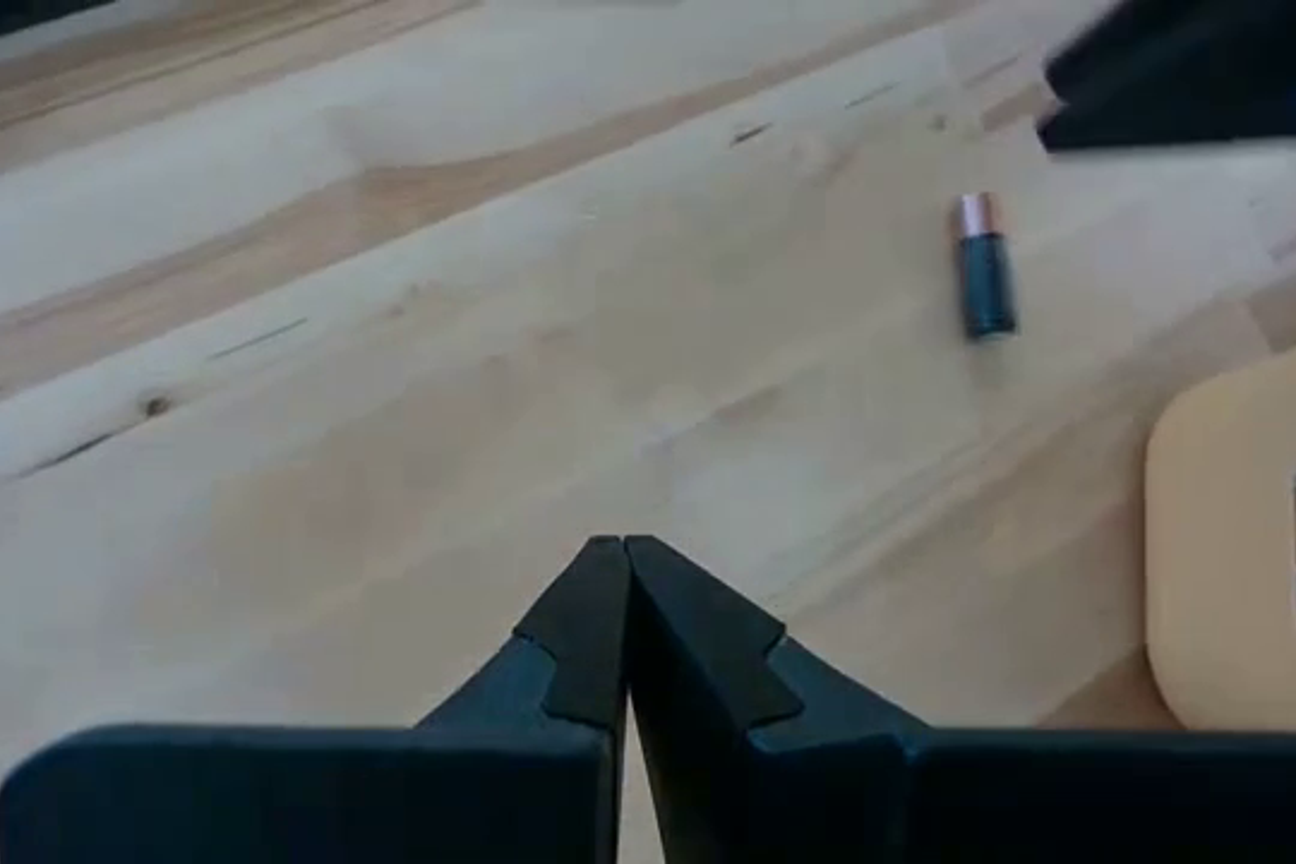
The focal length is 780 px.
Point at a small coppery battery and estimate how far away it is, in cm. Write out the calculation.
Pixel: (980, 238)
Opposite edges: (974, 196), (993, 339)
Size in the image = √((993 − 974)² + (339 − 196)²) = 144 px
Physical size ≈ 5.1 cm
Depth = focal length × physical size / size in the image = 780 × 5.1 / 144 = 27.6 cm
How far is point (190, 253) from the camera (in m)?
0.22
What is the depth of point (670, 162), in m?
0.25
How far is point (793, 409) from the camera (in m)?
0.24
